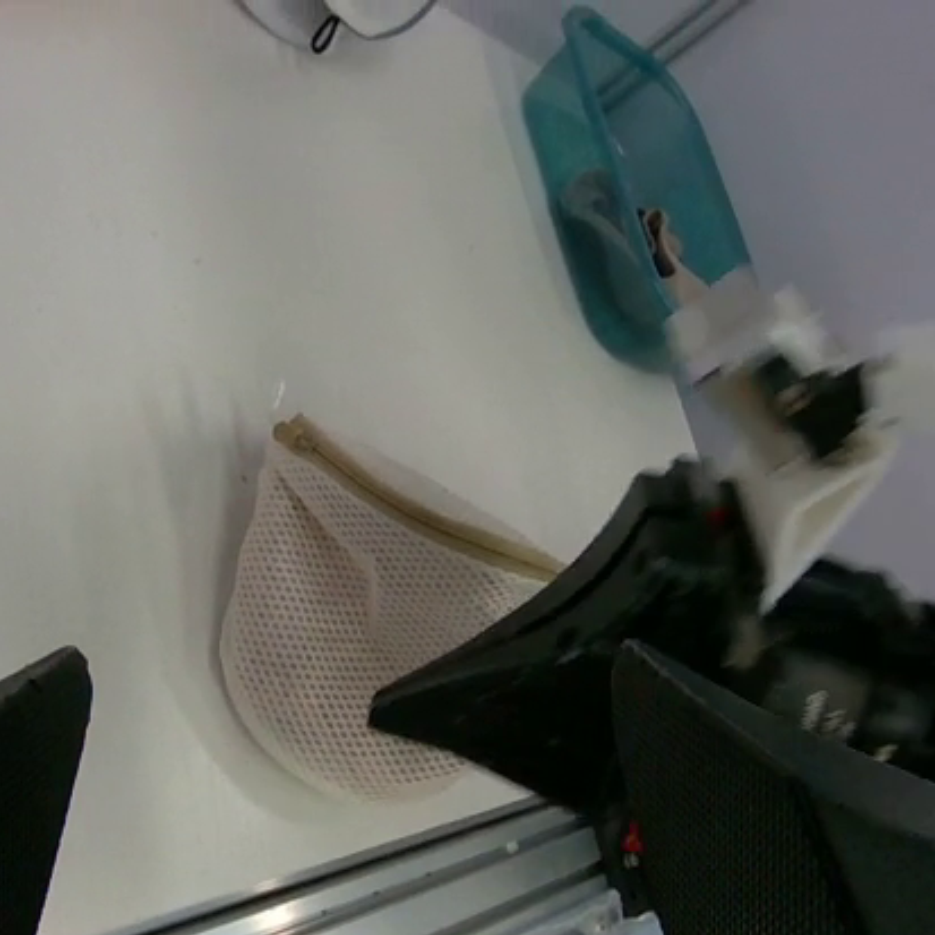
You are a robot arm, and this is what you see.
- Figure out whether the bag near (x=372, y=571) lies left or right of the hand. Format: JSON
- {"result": "right"}
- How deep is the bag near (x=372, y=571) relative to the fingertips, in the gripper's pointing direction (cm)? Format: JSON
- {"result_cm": 17.8}
